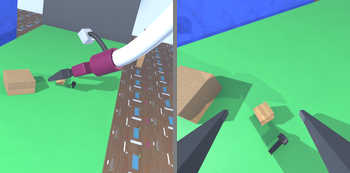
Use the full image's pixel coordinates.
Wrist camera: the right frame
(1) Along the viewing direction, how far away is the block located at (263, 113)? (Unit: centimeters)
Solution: It's roughly 15.7 cm from the lens.
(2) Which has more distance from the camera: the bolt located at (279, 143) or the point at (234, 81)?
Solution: That's the point at (234, 81).
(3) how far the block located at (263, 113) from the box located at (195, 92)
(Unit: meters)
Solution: I'd say 0.110 m.
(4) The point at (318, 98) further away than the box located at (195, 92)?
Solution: yes
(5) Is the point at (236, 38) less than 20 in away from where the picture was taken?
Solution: yes
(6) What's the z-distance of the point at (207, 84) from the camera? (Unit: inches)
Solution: 7.0 in.
